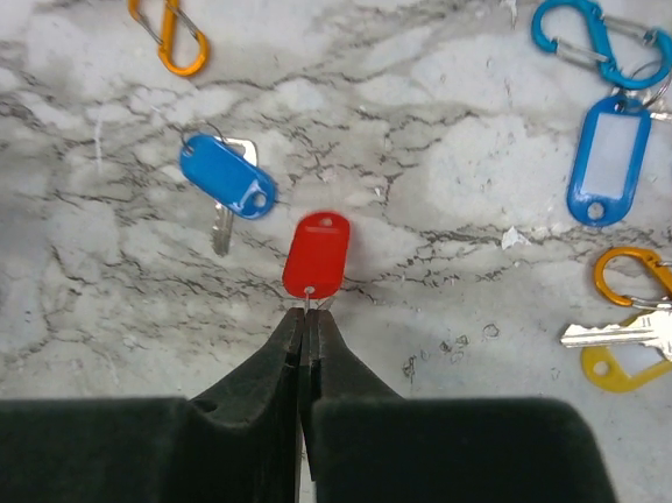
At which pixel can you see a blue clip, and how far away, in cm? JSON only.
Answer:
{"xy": [600, 37], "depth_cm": 16.9}

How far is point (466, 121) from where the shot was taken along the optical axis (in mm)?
183

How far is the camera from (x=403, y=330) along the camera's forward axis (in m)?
0.189

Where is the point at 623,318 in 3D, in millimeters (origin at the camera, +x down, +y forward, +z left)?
(25, 172, -108)

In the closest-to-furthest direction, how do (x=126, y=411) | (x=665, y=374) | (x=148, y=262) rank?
(x=126, y=411), (x=665, y=374), (x=148, y=262)

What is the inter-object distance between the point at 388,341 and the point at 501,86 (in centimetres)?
11.1

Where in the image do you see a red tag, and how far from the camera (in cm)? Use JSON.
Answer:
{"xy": [316, 255], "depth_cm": 16.9}

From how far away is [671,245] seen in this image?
0.169m

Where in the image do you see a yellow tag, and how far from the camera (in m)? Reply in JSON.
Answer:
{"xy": [620, 369], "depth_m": 0.172}

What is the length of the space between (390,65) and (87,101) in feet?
0.479

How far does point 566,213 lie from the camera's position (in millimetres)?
176

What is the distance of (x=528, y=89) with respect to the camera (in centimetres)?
17.9

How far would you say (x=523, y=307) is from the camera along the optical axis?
17.9 cm

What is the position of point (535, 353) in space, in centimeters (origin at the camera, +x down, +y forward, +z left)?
(4.0, 17.9, -7.8)

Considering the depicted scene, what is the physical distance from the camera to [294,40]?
198 mm

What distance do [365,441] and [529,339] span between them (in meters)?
0.166

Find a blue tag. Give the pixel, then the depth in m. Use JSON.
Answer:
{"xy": [228, 177], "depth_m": 0.198}

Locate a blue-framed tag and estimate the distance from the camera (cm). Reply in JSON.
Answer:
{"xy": [612, 154], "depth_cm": 17.0}

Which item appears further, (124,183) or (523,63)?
(124,183)

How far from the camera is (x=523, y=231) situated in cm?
17.9

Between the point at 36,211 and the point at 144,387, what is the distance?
0.105m

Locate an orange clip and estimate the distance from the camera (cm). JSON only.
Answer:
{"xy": [641, 280], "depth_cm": 17.0}

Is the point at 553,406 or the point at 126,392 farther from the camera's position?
the point at 126,392
